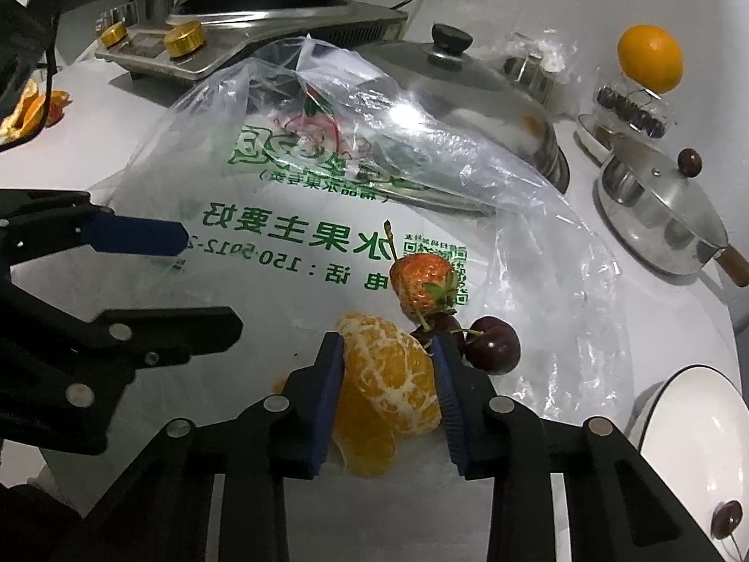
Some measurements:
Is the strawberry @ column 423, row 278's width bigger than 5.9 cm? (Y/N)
N
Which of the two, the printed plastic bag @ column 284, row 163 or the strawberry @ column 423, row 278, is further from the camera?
printed plastic bag
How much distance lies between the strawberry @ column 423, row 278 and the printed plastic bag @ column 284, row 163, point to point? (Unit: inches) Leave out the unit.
5.4
